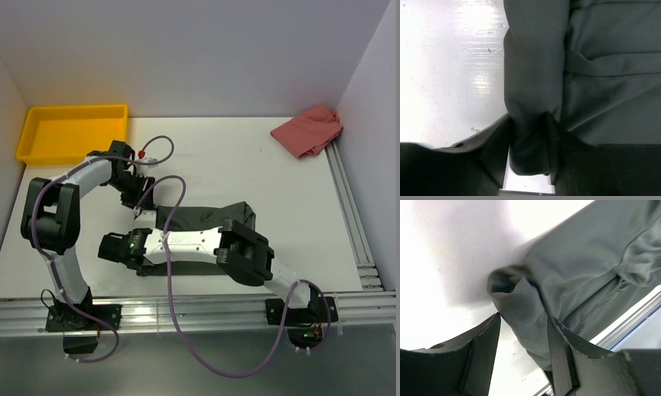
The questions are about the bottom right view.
Tell me if the tool tip is pointed at the t-shirt @ x=584, y=269 with no more than 35 millimeters of miss. Answer yes or no. Answer: no
Along the gripper's forward direction, how far do the fingertips have left to the t-shirt @ x=584, y=269 in mm? Digits only. Answer: 65
